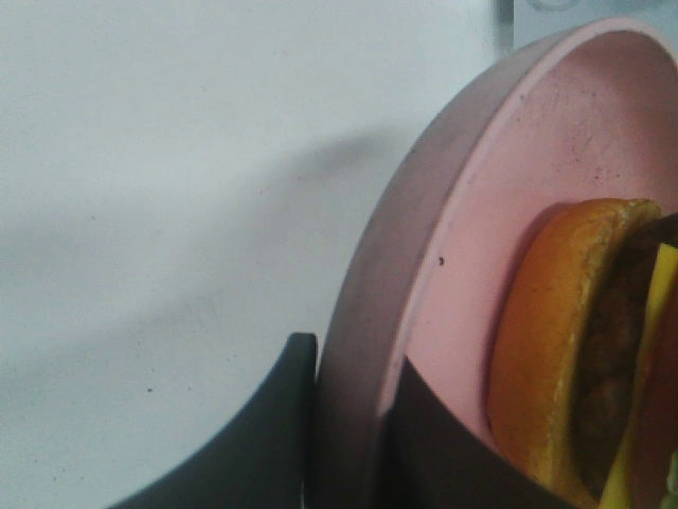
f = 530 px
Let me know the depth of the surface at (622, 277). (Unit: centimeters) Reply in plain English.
Looking through the camera, the surface at (622, 277) is about 14.0 cm away.
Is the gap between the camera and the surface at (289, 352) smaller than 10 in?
yes
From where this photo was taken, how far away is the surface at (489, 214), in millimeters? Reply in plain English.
The surface at (489, 214) sits 150 mm from the camera.
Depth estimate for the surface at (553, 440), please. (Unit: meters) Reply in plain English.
The depth of the surface at (553, 440) is 0.133 m.
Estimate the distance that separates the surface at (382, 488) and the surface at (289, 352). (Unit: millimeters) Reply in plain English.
As the crow flies, the surface at (382, 488) to the surface at (289, 352) is 31 mm.
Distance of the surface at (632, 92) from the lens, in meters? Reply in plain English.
The distance between the lens and the surface at (632, 92) is 0.157 m.
